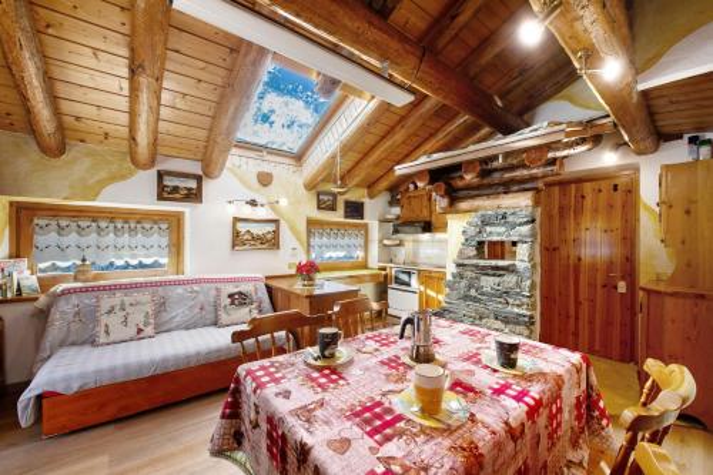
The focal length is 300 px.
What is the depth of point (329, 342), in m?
1.334
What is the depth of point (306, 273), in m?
3.402
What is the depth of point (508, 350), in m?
1.263
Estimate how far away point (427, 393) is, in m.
0.927
